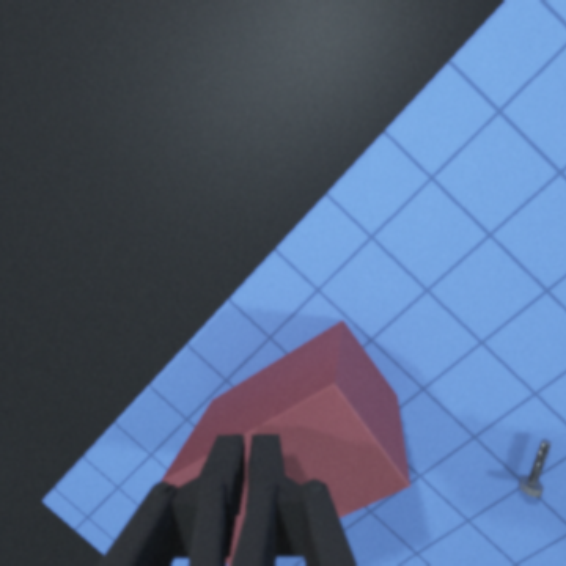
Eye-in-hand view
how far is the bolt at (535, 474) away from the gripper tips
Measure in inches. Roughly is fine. Looks like 7in.
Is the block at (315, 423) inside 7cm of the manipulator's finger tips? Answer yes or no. Yes.
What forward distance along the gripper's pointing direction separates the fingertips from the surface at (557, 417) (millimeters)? Looks like 67mm.
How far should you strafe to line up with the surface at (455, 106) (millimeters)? Approximately 94mm to the right.
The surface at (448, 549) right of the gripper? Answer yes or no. Yes.
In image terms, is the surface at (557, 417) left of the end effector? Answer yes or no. No.
